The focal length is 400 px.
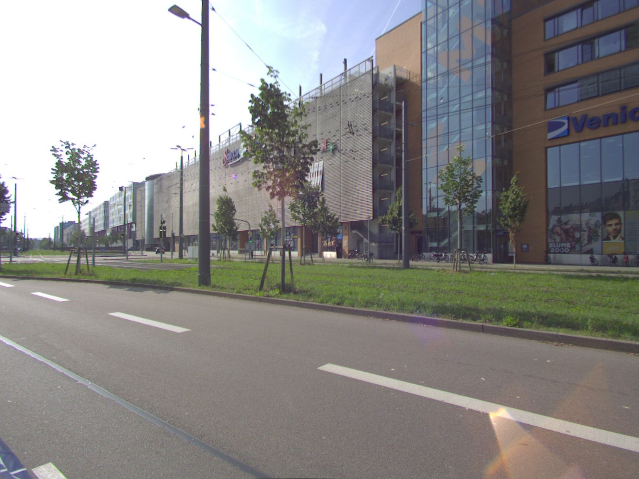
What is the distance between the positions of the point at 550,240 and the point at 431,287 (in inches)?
1132

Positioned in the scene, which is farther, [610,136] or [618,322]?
[610,136]

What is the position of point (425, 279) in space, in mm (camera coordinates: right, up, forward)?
(4721, -1745, 18119)

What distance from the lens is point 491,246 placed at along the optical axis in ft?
142

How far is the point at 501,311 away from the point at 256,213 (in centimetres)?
6464

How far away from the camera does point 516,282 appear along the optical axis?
16.5 meters

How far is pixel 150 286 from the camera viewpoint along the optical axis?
12949mm

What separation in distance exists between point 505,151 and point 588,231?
1039 cm

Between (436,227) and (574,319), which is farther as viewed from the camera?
(436,227)

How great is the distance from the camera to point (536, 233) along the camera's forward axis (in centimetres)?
3785

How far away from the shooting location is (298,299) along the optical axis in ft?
30.3

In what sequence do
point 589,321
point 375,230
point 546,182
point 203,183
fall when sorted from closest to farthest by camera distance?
point 589,321 → point 203,183 → point 546,182 → point 375,230

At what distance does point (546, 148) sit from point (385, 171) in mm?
17774

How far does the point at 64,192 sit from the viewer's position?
17633mm

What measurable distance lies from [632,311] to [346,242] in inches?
1680

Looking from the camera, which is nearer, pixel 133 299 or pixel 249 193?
pixel 133 299

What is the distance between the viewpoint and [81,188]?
17408 millimetres

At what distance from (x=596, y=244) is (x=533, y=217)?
536cm

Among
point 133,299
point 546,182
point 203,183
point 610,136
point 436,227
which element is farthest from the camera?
point 436,227

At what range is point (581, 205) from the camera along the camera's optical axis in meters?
35.4

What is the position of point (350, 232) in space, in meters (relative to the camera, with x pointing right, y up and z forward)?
(3.98, 0.85, 51.29)

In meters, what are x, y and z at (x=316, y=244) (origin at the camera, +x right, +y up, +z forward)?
(-0.55, -0.69, 60.31)

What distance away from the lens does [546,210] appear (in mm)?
37403
